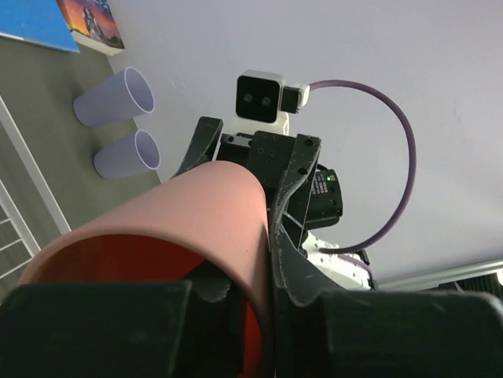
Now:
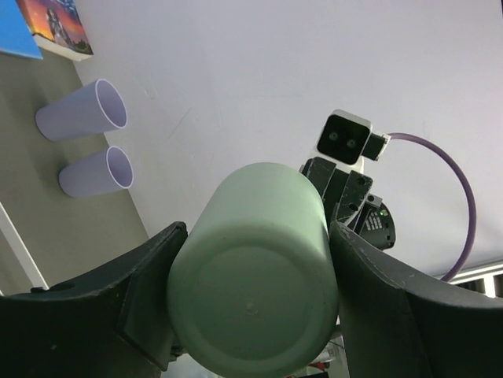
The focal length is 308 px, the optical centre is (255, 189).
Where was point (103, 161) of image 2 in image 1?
[132, 144]
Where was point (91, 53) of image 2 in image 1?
[123, 47]
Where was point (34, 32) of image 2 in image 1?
[71, 28]
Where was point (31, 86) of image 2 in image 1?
[69, 77]
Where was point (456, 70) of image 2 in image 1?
[490, 43]
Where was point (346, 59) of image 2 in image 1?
[369, 39]
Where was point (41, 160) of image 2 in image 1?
[78, 143]
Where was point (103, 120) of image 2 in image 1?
[131, 104]
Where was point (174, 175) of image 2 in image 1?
hidden
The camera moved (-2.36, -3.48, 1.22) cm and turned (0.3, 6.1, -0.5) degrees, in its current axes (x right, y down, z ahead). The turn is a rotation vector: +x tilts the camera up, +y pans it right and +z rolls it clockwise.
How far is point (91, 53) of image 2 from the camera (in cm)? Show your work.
Same point in image 1: (123, 47)
Lens distortion: small
Corrected for the turn = (123, 47) rotated by (-0.3, -6.1, 0.5) degrees = (84, 40)
Disparity in y = 40 - 53 = -13 px
Pixels from centre = 40 - 189 = -149 px
Depth = (focal length × move down - pixels from centre × move ahead) / disparity = (308 × (-3.48) - (-149) × 1.22) / (-13) = (-1071.84 - (-181.78)) / (-13) = -890.06 / (-13) = 68.5 cm
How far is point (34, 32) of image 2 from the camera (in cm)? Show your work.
Same point in image 1: (71, 28)
Lens distortion: small
Corrected for the turn = (71, 28) rotated by (-0.3, -6.1, 0.5) degrees = (25, 16)
Disparity in y = 16 - 32 = -16 px
Pixels from centre = 16 - 189 = -173 px
Depth = (focal length × move down - pixels from centre × move ahead) / disparity = (308 × (-3.48) - (-173) × 1.22) / (-16) = (-1071.84 - (-211.06)) / (-16) = -860.78 / (-16) = 53.8 cm
